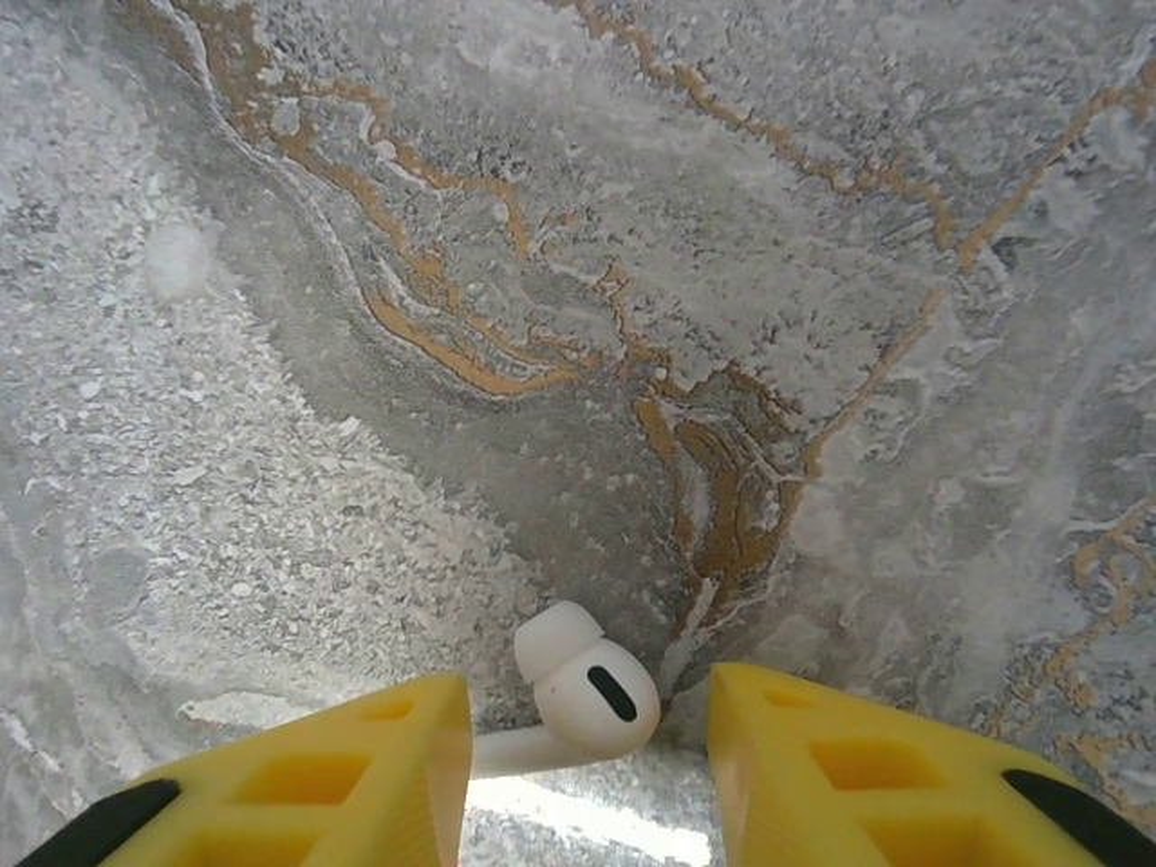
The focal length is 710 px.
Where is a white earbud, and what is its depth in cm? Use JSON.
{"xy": [596, 696], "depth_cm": 9.1}
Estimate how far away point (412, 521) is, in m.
0.108
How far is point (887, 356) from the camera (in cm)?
9.4
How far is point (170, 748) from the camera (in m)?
0.118
